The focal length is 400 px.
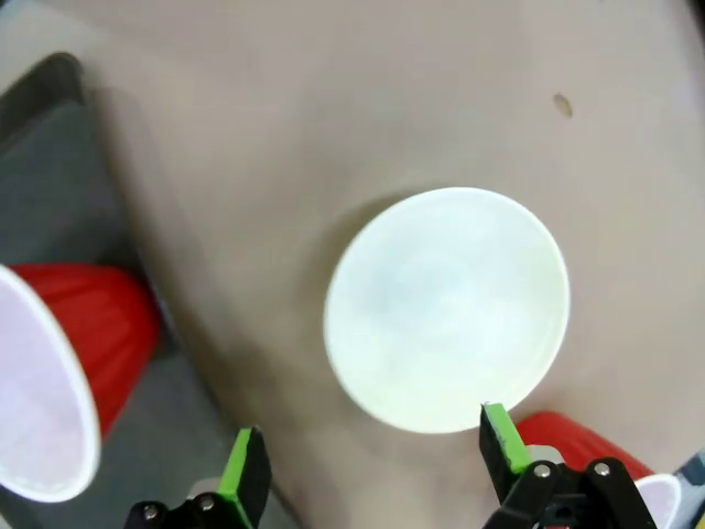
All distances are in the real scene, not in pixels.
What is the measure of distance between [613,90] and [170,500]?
406mm

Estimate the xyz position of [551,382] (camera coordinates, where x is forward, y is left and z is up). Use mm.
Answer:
(229, -129, -73)

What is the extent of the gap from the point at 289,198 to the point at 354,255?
0.063 meters

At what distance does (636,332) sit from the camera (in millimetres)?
227

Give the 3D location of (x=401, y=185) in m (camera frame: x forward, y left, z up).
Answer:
(0.203, -0.026, 0.044)

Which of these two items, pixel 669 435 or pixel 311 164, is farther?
pixel 669 435

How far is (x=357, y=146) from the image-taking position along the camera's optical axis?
0.651ft

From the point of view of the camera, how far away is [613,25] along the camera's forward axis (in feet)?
0.618

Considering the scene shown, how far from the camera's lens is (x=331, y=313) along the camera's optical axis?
0.534ft

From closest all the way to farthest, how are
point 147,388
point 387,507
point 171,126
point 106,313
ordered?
point 106,313, point 171,126, point 147,388, point 387,507

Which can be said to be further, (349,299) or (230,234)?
(230,234)

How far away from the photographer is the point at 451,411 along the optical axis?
0.175 meters

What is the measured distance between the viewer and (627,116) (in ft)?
0.656

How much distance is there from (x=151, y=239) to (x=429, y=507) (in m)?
0.250

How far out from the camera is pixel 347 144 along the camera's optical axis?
7.80 inches

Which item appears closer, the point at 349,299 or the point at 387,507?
the point at 349,299

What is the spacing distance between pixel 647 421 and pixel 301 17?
37.6 cm

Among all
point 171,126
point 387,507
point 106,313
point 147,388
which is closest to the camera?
point 106,313

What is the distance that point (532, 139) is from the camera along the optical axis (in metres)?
0.201

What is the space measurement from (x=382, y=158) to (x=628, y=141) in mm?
163

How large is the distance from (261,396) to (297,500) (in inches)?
3.34

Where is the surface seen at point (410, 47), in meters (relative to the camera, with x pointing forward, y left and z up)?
(0.190, -0.031, 0.119)

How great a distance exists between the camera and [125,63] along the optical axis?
182mm
